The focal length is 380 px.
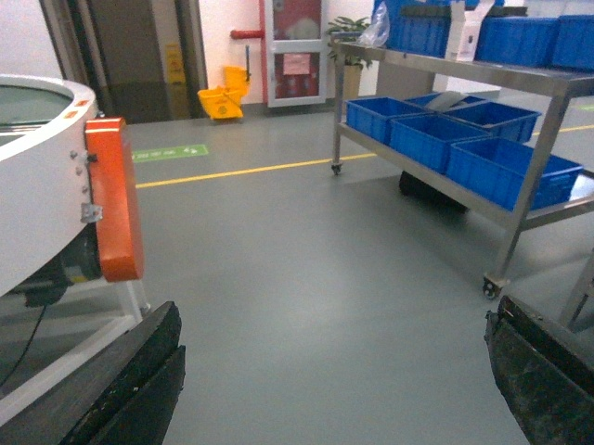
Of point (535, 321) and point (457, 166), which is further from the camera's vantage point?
point (457, 166)

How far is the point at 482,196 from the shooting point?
1624 millimetres

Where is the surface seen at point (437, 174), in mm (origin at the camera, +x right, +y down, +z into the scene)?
(643, -274, 1825)

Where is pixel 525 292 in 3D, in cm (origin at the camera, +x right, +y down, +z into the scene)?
(99.0, 27.8, 167.9)

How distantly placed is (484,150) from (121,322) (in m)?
1.77

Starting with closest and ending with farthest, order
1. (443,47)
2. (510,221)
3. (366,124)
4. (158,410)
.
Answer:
(158,410) → (510,221) → (443,47) → (366,124)

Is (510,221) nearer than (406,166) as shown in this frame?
Yes

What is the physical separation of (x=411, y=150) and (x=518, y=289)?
0.86 m

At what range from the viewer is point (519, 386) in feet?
0.29

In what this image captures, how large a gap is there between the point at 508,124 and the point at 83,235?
2.11 meters

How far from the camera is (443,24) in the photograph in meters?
1.77

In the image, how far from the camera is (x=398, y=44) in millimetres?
2081

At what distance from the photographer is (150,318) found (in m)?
0.09

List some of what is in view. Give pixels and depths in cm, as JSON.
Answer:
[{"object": "orange guard", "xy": [114, 198], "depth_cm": 99.2}]

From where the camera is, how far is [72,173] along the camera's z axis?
905mm

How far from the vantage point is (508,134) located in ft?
6.93

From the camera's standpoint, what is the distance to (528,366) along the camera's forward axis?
0.09 metres

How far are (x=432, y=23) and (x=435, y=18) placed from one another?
0.03 m
